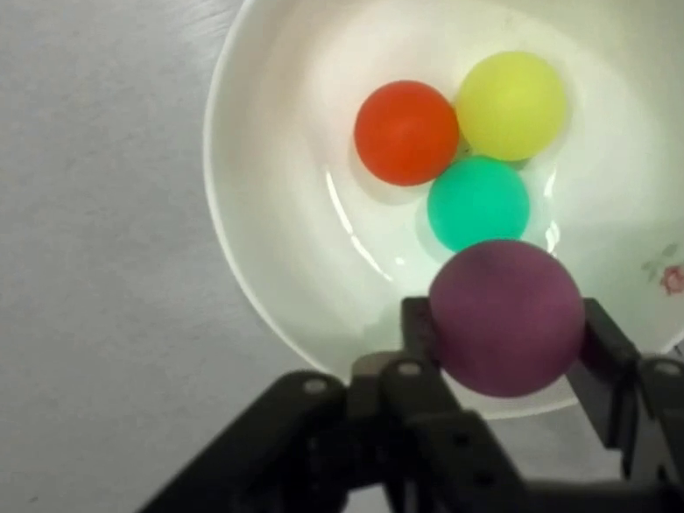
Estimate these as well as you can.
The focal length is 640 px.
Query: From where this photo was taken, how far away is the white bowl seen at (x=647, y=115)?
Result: The depth is 9.2 inches.
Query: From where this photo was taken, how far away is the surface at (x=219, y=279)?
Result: The depth is 12.2 inches.
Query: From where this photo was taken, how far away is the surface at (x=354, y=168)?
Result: The depth is 10.4 inches.
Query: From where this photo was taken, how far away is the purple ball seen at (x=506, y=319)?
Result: The depth is 5.8 inches.
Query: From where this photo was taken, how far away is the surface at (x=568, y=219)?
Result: The depth is 10.3 inches.
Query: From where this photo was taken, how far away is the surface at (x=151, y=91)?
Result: The depth is 11.2 inches.
